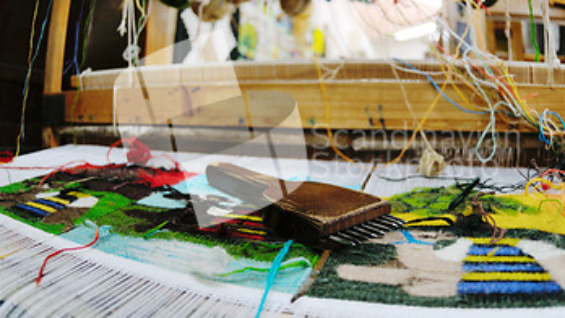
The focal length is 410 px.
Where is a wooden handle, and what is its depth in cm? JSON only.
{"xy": [242, 182], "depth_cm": 48.4}
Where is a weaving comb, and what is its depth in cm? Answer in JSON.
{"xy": [307, 206], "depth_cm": 38.8}
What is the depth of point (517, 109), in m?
0.668
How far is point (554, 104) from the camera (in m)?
0.681
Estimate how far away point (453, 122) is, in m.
0.700
